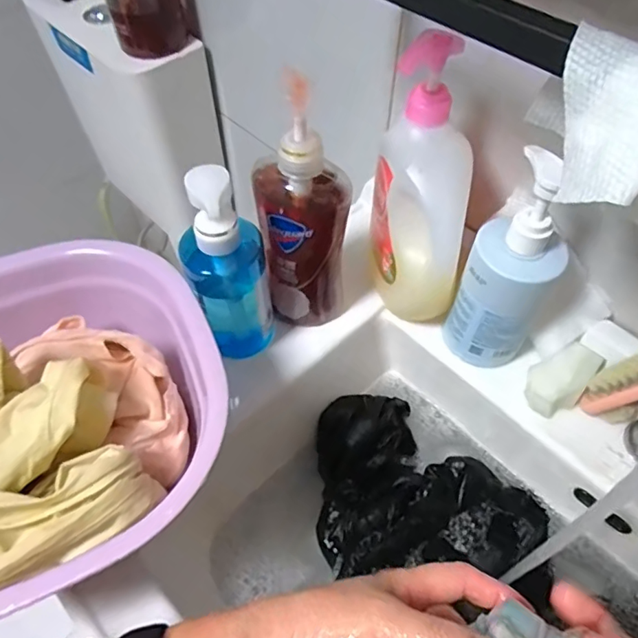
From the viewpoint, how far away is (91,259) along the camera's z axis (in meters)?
0.454

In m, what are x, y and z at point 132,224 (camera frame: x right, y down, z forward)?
(-0.482, -0.244, 1.351)

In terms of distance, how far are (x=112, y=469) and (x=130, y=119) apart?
62.5 centimetres

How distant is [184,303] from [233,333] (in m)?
0.107

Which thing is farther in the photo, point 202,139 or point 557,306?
point 202,139

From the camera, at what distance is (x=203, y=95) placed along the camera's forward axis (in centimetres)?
77.1

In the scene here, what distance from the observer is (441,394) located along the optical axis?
552 millimetres

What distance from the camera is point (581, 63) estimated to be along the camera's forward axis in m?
0.267

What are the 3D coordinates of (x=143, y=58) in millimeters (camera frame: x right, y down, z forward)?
(-242, -359, 720)

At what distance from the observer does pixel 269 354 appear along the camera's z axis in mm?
512

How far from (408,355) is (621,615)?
294 mm

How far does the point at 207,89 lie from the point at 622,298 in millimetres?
616

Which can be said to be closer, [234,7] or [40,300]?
[40,300]

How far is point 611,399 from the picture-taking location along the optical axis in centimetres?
45.4

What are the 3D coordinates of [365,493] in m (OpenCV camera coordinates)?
(0.045, 0.170, 0.509)

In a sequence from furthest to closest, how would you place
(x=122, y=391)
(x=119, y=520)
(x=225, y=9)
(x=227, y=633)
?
(x=225, y=9) > (x=122, y=391) > (x=119, y=520) > (x=227, y=633)

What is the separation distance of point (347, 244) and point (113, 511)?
381 mm

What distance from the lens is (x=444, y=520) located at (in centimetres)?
48.9

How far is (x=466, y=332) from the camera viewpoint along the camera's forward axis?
1.572ft

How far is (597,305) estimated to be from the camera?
488mm

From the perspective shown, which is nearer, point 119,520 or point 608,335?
point 119,520

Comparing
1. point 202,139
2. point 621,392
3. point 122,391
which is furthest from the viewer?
point 202,139

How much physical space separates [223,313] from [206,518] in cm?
19.3
